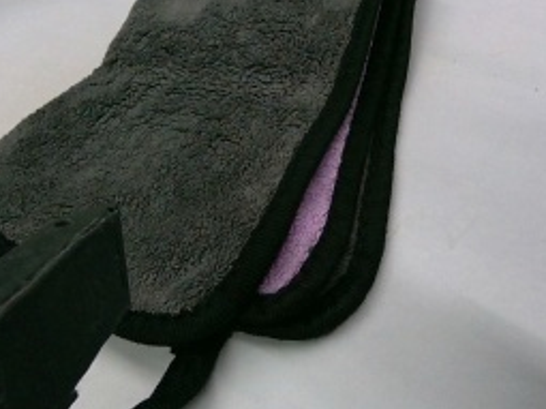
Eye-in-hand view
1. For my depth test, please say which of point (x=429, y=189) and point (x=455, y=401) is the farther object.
Point (x=429, y=189).
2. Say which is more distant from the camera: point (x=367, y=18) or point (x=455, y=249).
Point (x=367, y=18).
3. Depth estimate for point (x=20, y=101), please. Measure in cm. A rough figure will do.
29 centimetres.
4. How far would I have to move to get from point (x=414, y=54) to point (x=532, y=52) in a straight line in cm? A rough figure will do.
5 centimetres.
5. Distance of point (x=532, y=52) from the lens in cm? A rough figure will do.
18 centimetres.
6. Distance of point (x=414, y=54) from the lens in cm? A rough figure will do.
20 centimetres.
